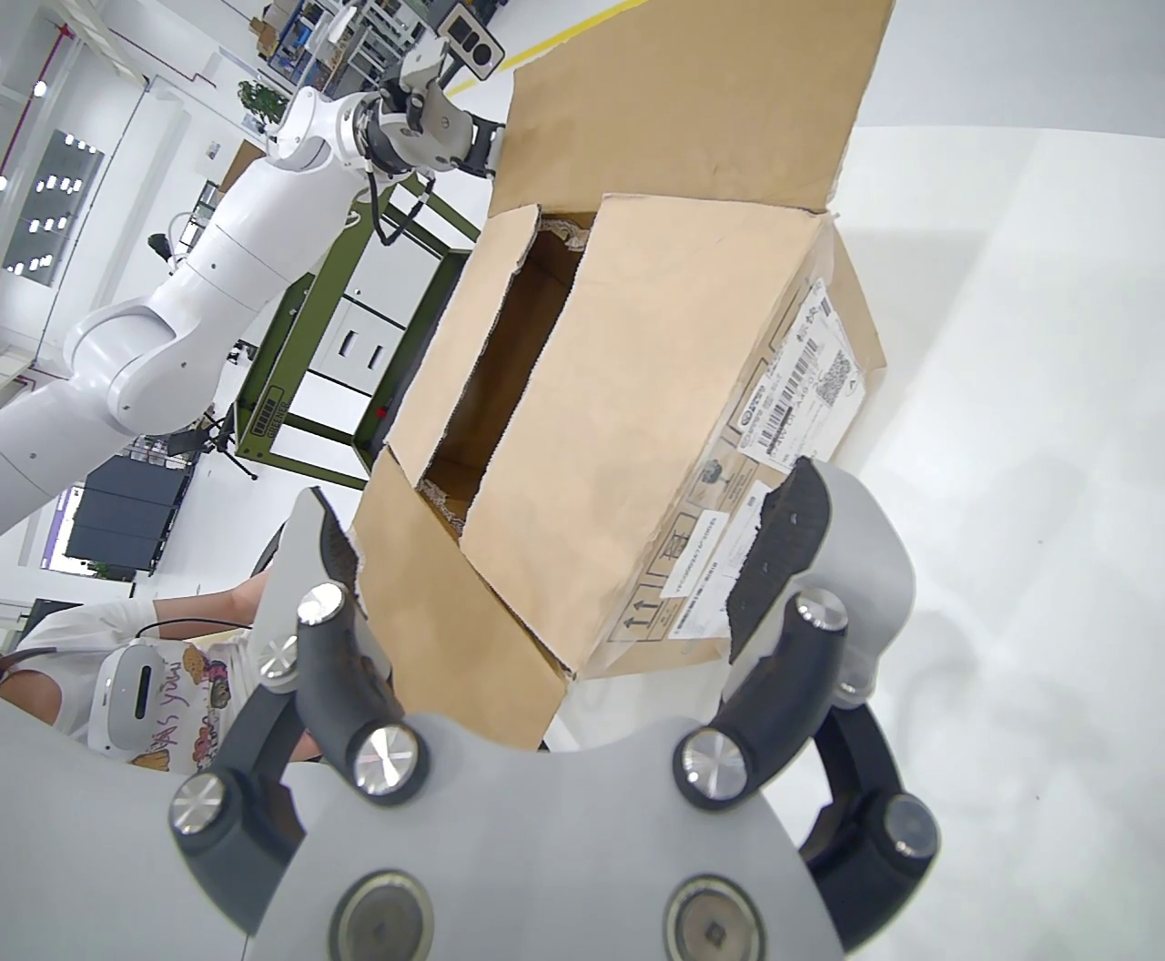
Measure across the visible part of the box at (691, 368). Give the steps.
Actual span ~ 31.9 cm
Edge pixels: (459, 285), (848, 425)
Apparent span = sqrt((848 - 459)**2 + (425 - 285)**2) = 413 px
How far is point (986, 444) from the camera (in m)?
0.23
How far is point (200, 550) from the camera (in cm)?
379.6
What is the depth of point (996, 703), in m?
0.20
